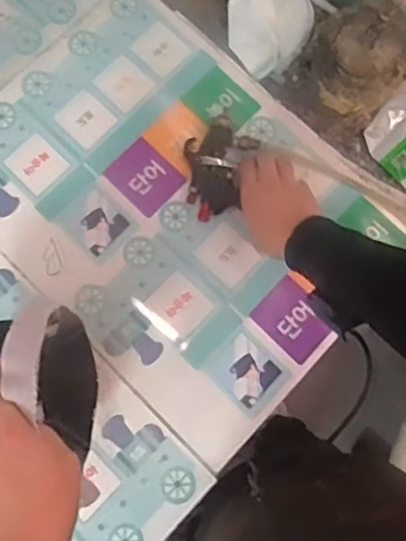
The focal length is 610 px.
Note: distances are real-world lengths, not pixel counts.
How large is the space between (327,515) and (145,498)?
25.1 cm

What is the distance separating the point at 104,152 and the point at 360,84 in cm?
33.1

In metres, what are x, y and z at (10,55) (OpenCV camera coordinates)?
(-0.265, -0.294, 0.794)

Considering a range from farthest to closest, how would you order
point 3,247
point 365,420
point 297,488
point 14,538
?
point 365,420 > point 3,247 > point 297,488 > point 14,538

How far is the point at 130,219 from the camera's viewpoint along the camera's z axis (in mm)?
773

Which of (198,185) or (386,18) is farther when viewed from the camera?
(198,185)

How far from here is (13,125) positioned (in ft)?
2.56

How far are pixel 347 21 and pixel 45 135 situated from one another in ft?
1.33

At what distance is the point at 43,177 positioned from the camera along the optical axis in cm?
77.3

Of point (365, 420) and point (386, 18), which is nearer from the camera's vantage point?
point (386, 18)

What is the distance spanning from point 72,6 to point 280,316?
1.671ft

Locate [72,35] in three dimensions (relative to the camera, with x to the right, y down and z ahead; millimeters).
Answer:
(-180, -325, 802)

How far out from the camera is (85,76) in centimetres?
79.6

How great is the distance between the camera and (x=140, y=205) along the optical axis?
0.78m

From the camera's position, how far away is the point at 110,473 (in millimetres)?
736

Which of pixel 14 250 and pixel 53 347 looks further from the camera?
pixel 14 250

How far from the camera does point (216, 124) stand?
0.77 m

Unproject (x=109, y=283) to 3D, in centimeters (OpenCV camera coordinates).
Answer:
(-11.7, 1.4, 76.1)

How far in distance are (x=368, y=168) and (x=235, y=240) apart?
20.8 centimetres

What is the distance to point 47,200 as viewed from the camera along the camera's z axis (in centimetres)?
77.1

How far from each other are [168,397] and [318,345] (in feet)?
0.64

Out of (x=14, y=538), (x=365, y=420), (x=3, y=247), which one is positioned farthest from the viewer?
(x=365, y=420)

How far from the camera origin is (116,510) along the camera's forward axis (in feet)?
2.40
